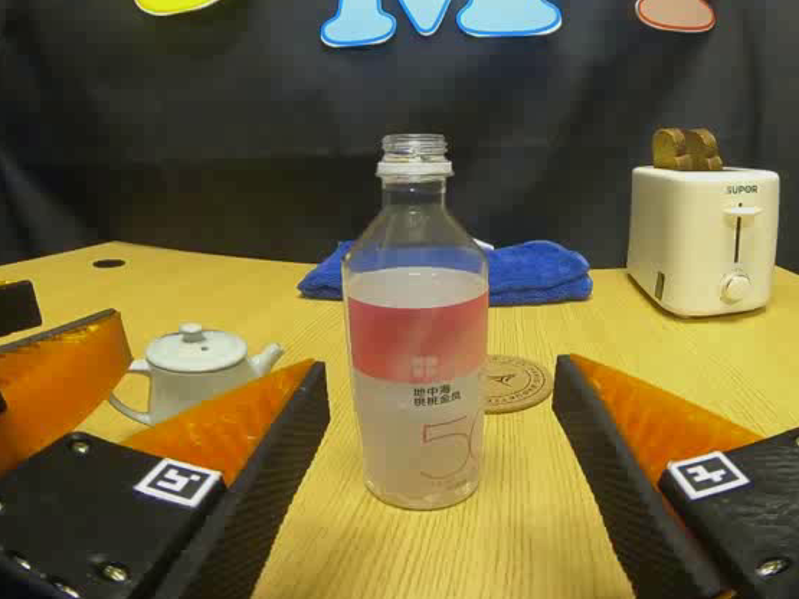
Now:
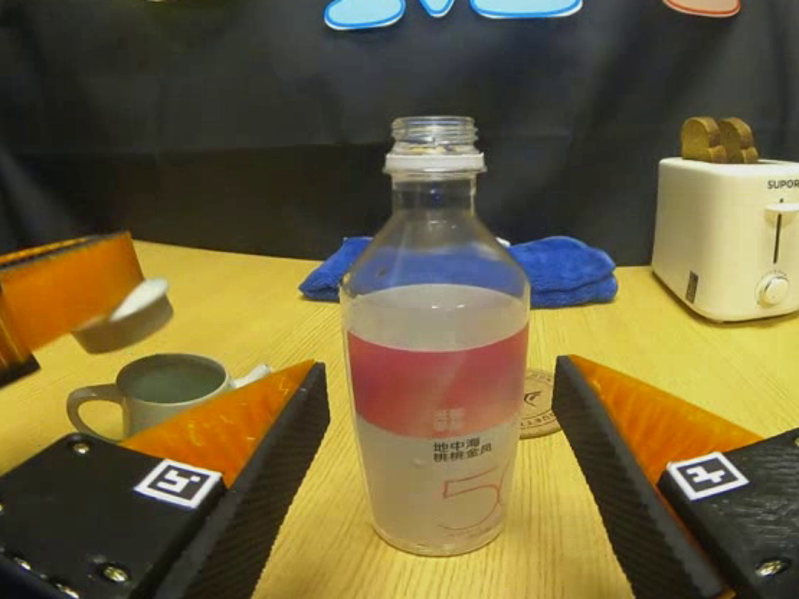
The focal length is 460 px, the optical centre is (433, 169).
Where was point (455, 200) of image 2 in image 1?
[430, 197]
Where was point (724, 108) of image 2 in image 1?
[696, 119]
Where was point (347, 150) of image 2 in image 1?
[341, 160]
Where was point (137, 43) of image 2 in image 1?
[141, 56]
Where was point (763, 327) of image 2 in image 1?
[727, 322]
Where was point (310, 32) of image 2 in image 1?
[307, 48]
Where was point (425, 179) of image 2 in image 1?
[406, 181]
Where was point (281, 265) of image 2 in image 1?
[279, 267]
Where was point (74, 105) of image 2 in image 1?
[79, 115]
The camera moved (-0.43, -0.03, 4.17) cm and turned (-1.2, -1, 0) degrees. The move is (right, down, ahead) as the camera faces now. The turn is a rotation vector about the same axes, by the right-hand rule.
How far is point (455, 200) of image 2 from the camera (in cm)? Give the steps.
Same point in image 1: (430, 197)
Lens distortion: small
With the camera's turn undone = (430, 197) rotated by (1.2, 1, 0) degrees = (438, 187)
Parallax in x = 438 − 455 = -17 px
Pixels from centre = 438 − 433 = 5 px
Depth = (focal length × move right − pixels from centre × move ahead) ÷ parallax = (460 × (-0.43) − 5 × 4.17) ÷ (-17) = (-197.8 − 20.85) ÷ (-17) = -218.65 ÷ (-17) = 12.9 cm
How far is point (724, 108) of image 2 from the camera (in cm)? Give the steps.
Same point in image 1: (696, 119)
Lens distortion: too large to triangulate
Depth ≈ 52.9 cm
